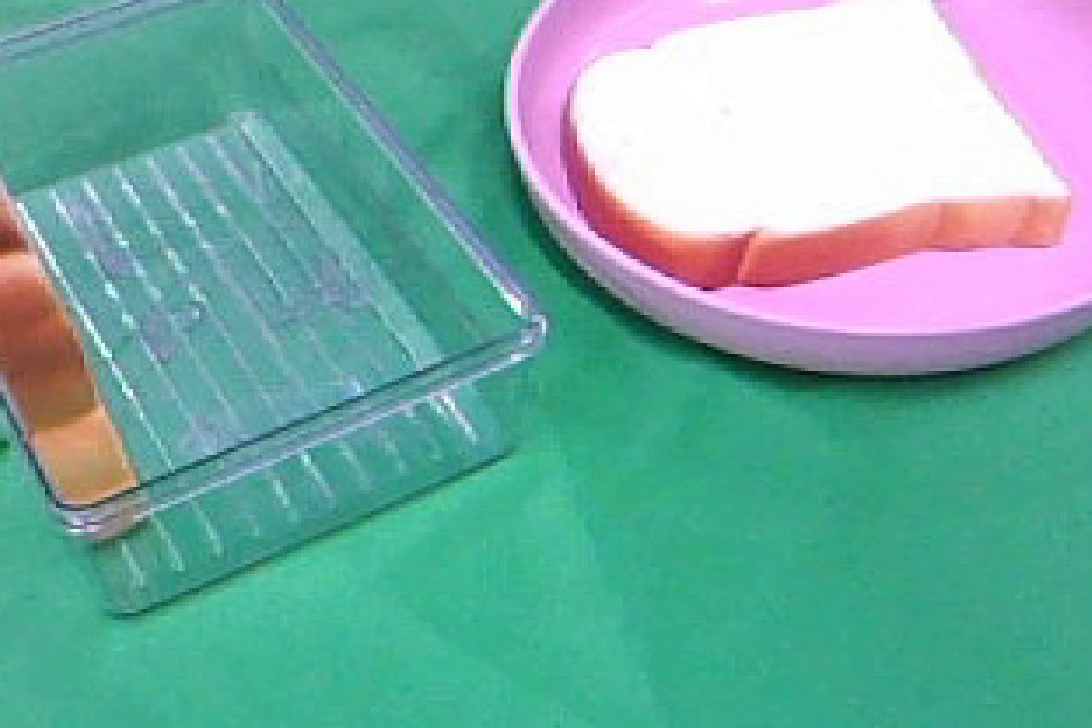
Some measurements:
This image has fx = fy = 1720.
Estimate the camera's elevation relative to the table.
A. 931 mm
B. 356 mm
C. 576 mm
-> B
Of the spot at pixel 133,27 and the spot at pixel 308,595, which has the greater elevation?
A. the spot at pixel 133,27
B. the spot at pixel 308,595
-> A
